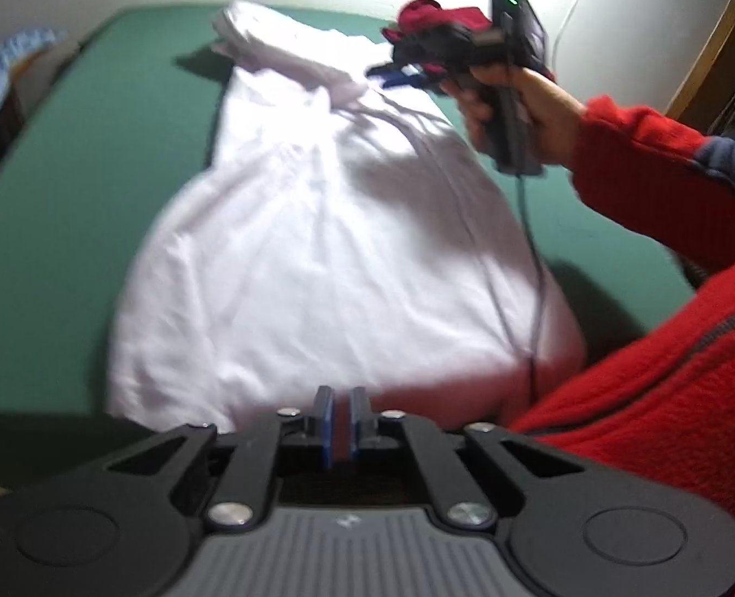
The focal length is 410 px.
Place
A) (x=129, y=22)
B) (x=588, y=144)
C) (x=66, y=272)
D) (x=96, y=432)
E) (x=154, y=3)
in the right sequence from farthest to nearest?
(x=154, y=3), (x=129, y=22), (x=588, y=144), (x=66, y=272), (x=96, y=432)

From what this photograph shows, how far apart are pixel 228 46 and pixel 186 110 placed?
184 mm

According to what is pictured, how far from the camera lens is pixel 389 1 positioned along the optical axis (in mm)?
715

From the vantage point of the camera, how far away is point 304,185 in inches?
12.43

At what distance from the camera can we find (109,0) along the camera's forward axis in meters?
0.524

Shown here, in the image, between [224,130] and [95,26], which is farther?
[95,26]

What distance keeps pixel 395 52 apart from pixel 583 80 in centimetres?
98.4

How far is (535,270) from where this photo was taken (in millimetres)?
335

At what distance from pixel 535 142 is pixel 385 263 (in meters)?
0.175

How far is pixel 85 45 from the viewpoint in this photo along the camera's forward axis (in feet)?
1.886

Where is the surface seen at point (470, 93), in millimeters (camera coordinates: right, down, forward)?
(94, -185, 329)

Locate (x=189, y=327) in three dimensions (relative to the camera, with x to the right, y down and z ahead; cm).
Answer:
(-10.2, 1.7, 22.1)

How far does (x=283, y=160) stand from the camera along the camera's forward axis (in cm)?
32.3

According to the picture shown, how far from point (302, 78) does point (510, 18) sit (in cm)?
23.9

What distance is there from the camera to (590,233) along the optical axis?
41.7cm

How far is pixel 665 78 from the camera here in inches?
39.15

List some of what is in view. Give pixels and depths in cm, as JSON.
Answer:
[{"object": "white shirt", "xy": [334, 239], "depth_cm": 29.2}, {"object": "green table", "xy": [39, 239], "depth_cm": 22.7}]

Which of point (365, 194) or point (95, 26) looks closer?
point (365, 194)
